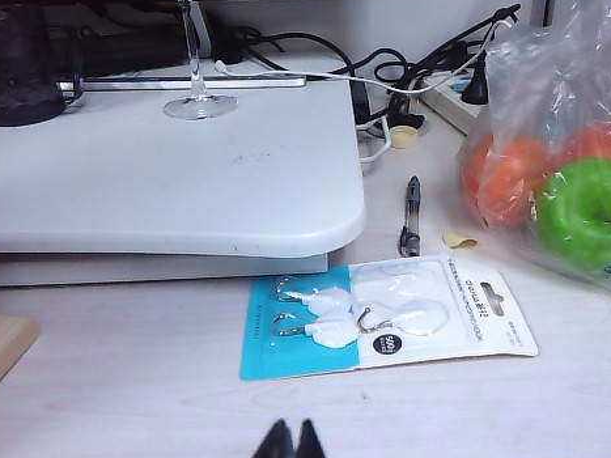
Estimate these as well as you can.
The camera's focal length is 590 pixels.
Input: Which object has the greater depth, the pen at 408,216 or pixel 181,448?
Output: The pen at 408,216
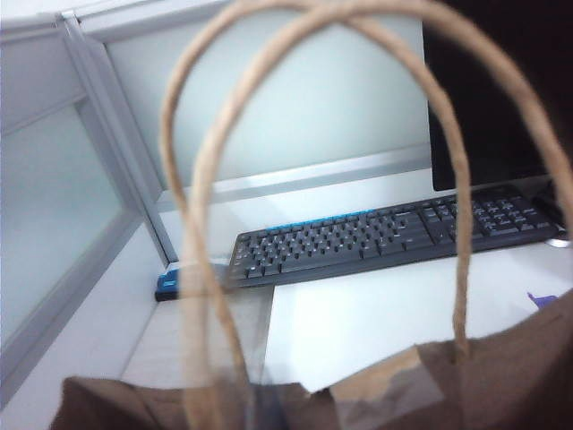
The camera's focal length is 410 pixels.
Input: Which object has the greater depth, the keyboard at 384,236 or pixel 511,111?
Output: The keyboard at 384,236
